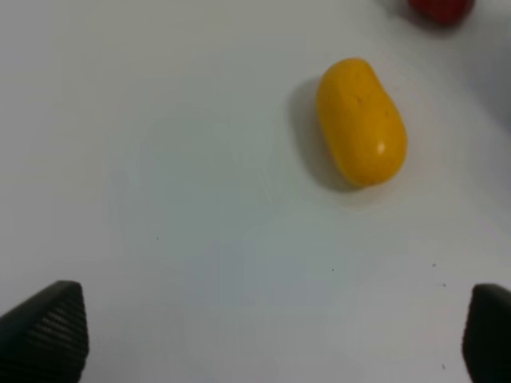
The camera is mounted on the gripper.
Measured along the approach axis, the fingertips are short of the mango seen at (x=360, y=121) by 25cm.
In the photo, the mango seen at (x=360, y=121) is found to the right of the gripper.
